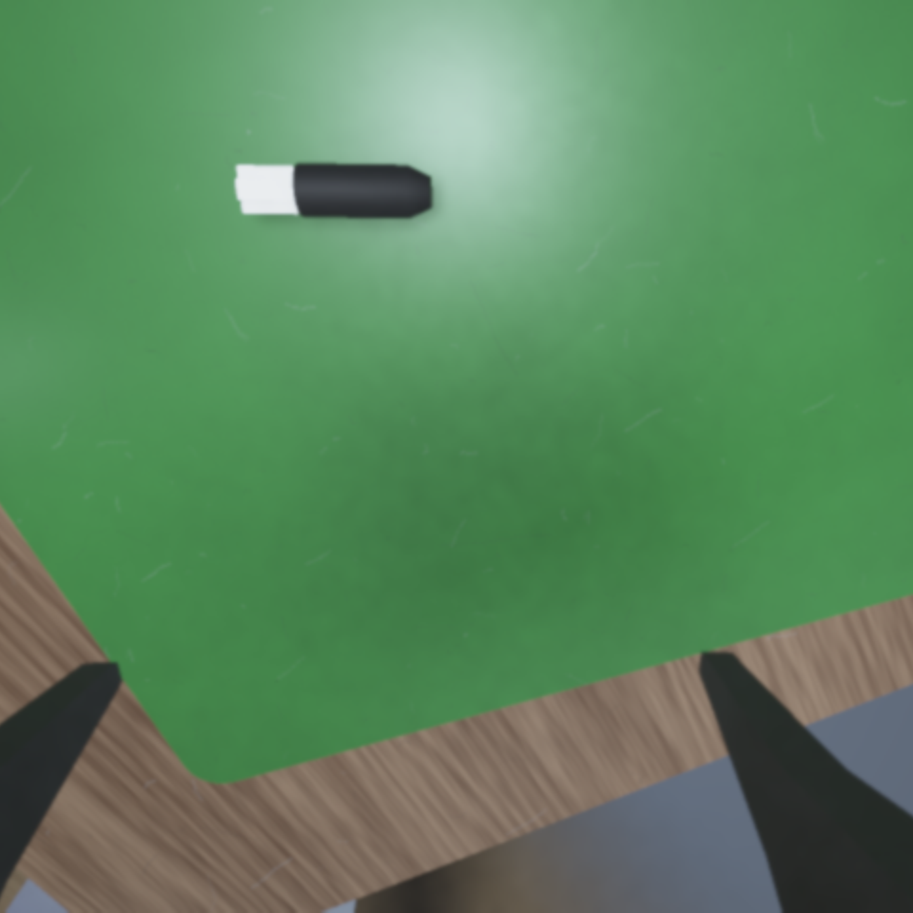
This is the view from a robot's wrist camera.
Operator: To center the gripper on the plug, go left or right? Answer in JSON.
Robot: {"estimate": "left"}
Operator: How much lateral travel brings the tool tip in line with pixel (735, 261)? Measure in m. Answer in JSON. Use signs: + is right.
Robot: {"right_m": 0.087}
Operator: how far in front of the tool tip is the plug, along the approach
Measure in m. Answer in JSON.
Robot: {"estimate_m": 0.101}
